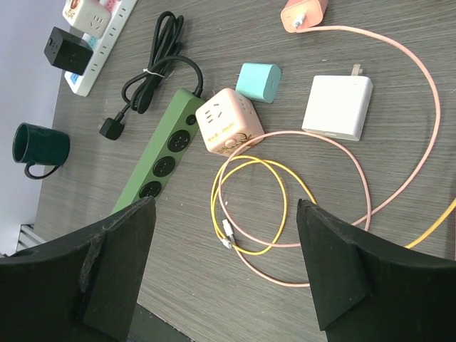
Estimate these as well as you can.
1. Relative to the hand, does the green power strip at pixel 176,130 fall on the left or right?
The answer is left.
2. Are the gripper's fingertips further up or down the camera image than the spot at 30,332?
In the camera image, the gripper's fingertips appear further up.
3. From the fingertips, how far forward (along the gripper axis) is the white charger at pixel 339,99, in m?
Still 0.140 metres.
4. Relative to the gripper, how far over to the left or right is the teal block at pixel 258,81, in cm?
About 3.6 centimetres to the right, I think.
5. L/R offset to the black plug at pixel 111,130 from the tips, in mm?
Best guess: 207 millimetres to the left.
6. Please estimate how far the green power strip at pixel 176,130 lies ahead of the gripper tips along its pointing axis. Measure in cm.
About 20.4 centimetres, forward only.
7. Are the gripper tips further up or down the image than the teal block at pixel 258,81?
In the image, the gripper tips appear further down.
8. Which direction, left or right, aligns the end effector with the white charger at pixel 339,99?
I'd say right.
